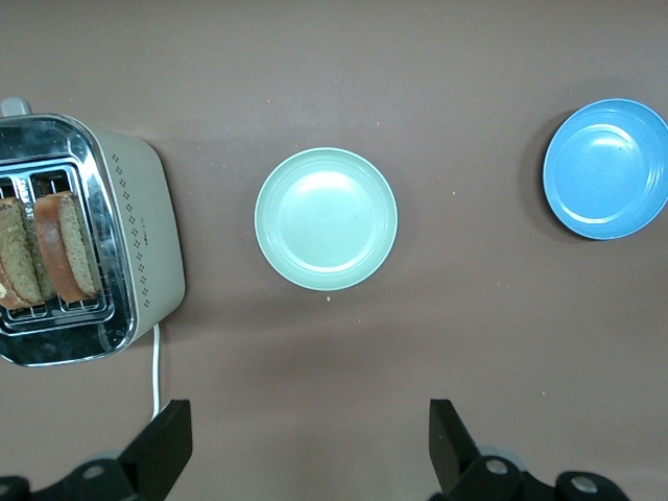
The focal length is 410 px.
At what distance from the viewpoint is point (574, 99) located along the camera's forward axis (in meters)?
0.580

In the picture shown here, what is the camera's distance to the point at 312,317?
0.607 metres

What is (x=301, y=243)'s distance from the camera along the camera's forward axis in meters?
0.583

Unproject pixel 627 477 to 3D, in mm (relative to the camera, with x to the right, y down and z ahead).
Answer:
(485, 372, 672)

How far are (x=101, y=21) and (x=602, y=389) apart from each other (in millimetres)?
920

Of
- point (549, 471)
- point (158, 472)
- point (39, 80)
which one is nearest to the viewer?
point (158, 472)

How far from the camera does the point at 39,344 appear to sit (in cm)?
40.9

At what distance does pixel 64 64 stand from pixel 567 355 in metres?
0.848

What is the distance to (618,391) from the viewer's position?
2.127 feet

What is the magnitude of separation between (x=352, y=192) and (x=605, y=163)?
1.225 ft

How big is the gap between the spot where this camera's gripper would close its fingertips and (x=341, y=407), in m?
0.498

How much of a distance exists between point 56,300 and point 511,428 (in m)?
0.660

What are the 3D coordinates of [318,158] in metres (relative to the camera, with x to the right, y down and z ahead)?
(-0.025, -0.133, 0.558)

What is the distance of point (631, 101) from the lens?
1.825ft

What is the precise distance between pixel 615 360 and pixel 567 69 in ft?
1.491

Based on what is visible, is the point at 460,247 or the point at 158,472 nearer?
the point at 158,472

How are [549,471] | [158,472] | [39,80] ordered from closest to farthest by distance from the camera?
[158,472] < [39,80] < [549,471]

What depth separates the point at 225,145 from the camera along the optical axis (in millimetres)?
567

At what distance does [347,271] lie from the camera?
0.587 m

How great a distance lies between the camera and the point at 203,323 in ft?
1.970

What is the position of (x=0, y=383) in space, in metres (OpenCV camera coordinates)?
(-0.502, 0.192, 0.598)

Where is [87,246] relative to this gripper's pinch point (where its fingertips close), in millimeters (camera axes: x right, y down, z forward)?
(-231, -70, 223)

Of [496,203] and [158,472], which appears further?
[496,203]

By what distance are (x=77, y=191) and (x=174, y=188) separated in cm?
18.6

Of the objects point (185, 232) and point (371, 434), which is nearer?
point (185, 232)

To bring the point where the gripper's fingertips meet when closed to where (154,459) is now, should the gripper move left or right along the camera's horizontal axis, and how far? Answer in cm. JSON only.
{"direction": "left", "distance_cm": 4.4}

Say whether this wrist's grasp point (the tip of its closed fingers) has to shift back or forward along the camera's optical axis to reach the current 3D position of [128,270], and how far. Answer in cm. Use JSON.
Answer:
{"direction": "forward", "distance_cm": 24.9}
